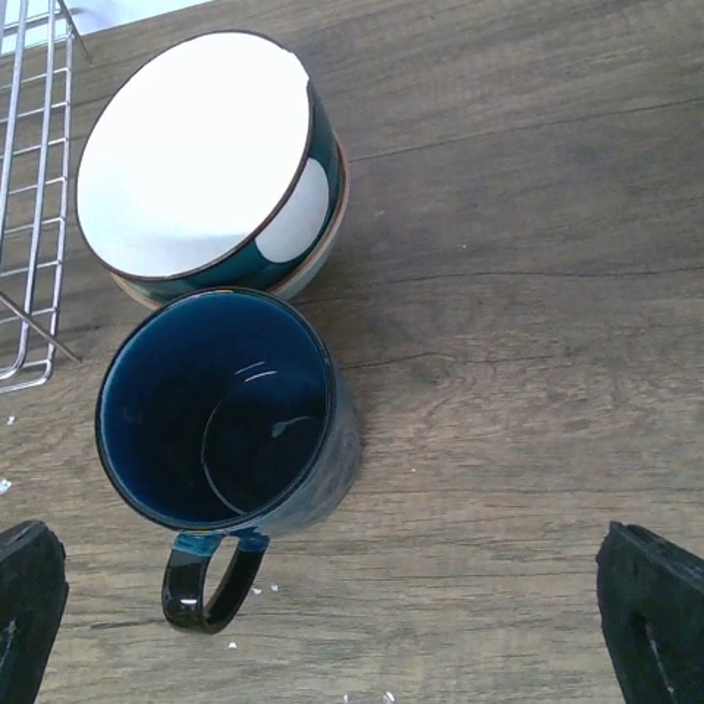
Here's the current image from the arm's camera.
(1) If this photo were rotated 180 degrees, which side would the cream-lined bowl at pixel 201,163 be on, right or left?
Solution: right
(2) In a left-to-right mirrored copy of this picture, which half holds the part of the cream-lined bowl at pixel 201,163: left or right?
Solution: right
